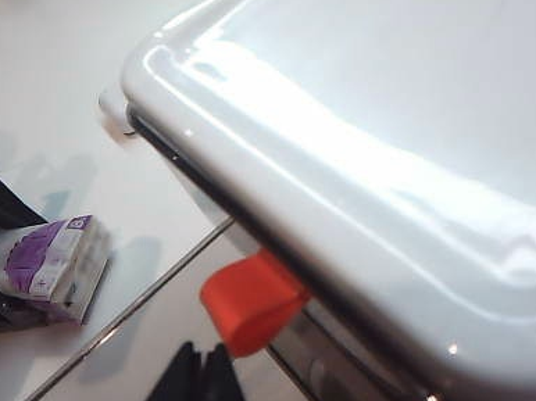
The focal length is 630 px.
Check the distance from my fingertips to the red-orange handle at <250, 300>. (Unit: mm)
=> 28 mm.
